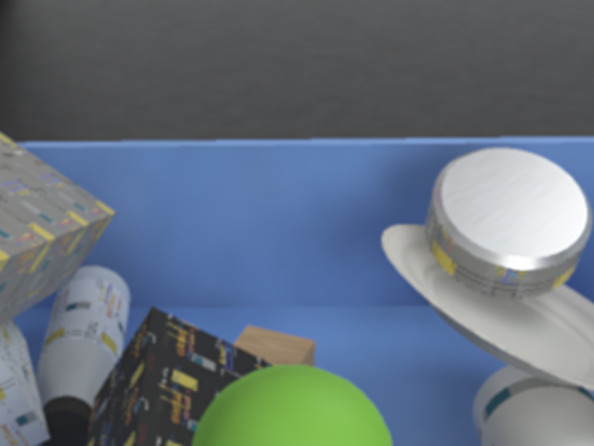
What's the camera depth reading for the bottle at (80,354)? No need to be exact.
Around 62 centimetres
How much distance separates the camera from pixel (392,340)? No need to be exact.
Around 72 centimetres
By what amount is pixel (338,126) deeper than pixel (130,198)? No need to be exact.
Around 197 centimetres
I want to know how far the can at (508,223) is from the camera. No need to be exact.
Around 61 centimetres
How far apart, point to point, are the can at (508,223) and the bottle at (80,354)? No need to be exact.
Around 24 centimetres
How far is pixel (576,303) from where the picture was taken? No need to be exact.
Around 65 centimetres
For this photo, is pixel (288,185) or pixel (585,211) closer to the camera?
Pixel (585,211)
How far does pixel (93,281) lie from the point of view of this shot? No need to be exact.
Around 68 centimetres
